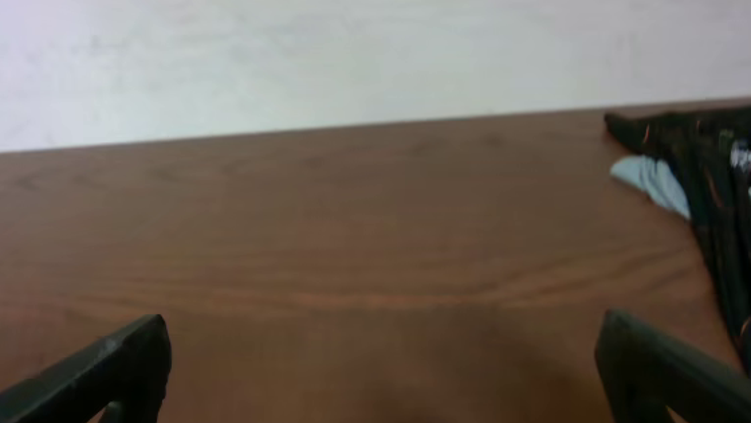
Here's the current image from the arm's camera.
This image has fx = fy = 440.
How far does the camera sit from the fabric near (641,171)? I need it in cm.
41.1 centimeters.

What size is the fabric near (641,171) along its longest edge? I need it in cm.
7.2 centimeters.

